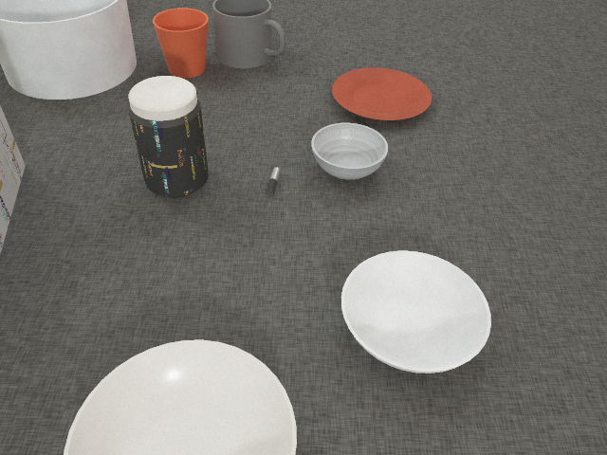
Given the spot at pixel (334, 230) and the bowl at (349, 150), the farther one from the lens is the bowl at (349, 150).
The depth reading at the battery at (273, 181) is 66 cm.
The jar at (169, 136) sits 58 cm from the camera.
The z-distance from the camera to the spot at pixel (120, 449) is 42 cm.
